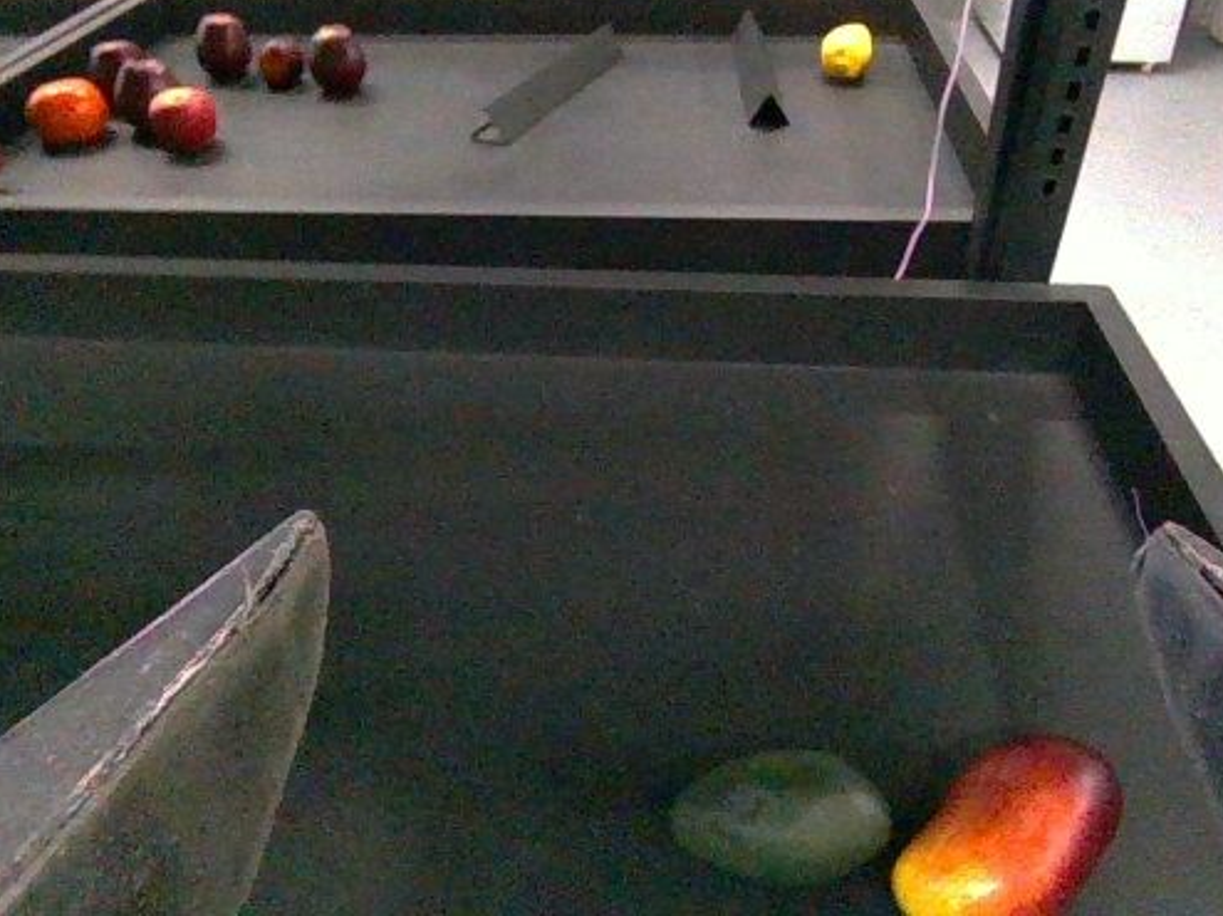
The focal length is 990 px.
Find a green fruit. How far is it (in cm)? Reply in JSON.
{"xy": [790, 818], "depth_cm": 45.7}
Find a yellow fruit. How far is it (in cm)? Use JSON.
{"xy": [845, 48], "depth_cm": 135.2}
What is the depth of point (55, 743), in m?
0.07
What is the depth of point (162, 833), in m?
0.07
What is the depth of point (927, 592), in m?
0.62
